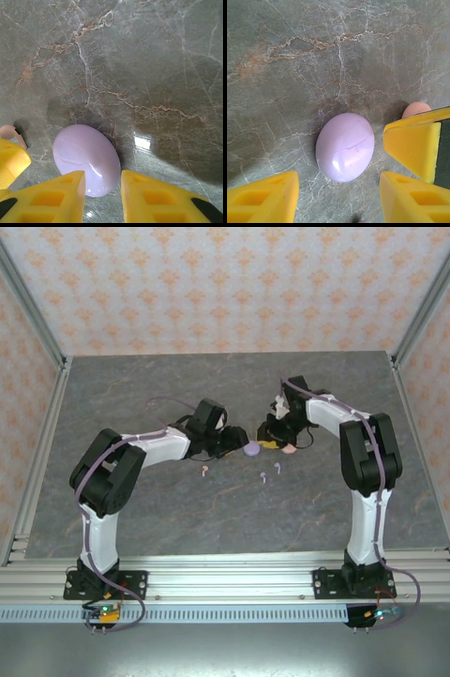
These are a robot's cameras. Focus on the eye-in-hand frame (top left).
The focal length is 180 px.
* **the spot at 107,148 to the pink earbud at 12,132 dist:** 123 millimetres
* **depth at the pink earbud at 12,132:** 178 millimetres
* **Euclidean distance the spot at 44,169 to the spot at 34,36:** 129 millimetres
